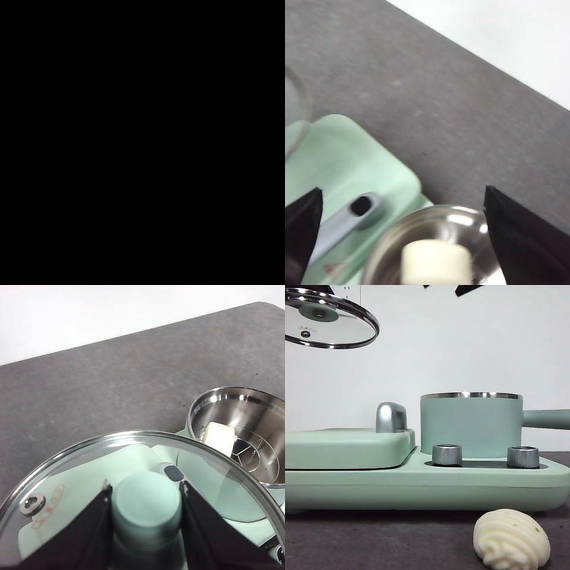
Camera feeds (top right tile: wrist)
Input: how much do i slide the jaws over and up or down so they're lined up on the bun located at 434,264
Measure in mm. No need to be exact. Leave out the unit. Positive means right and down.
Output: +25, +135
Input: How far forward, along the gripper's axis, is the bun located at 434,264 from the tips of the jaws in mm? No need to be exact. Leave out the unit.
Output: 100
